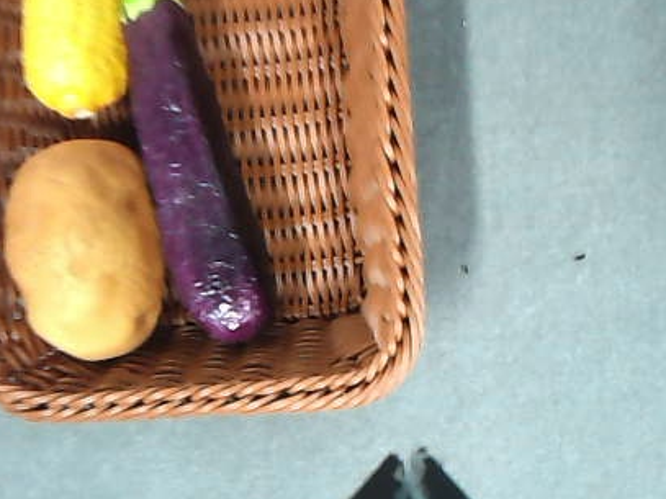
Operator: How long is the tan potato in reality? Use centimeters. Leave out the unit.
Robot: 8.7
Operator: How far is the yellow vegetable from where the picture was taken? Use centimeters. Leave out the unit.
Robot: 30.3
